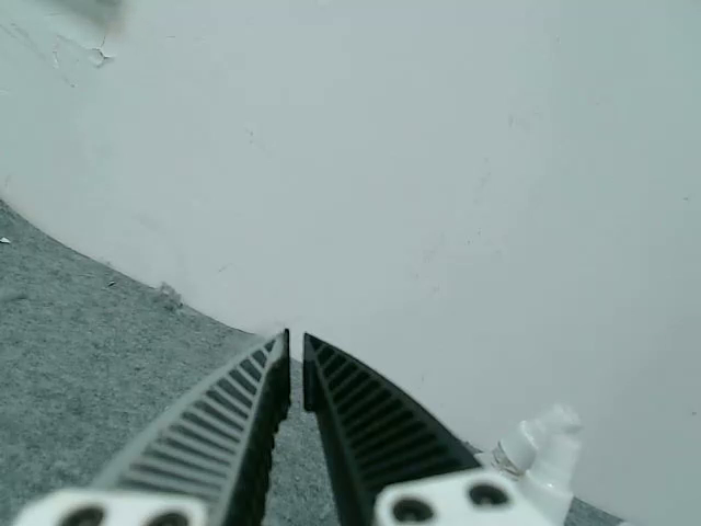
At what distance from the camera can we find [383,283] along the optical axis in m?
0.433

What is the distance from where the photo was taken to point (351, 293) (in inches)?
17.27

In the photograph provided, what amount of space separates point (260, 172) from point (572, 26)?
251mm

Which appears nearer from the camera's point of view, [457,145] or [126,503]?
[126,503]

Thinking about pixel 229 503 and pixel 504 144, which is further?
pixel 504 144

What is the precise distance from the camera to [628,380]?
1.396 feet

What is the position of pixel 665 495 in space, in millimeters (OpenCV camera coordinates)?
(295, 213, 448)

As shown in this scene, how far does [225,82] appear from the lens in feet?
1.243

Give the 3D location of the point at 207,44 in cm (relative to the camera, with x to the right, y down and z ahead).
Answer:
(-9.8, -15.9, 36.7)

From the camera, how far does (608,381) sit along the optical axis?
1.406 ft

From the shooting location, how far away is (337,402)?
10.5cm

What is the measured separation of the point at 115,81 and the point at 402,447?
38.7cm

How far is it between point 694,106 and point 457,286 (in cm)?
21.4

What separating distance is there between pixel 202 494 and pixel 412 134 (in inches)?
13.54

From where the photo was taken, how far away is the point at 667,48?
1.108ft

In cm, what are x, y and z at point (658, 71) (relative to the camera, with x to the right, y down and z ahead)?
(22.2, -13.1, 34.5)

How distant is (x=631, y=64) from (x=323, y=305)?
29.8 cm

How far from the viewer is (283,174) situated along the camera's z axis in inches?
16.08

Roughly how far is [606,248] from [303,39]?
28.4 centimetres

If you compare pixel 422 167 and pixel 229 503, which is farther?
pixel 422 167

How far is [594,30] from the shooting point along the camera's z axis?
0.340 metres
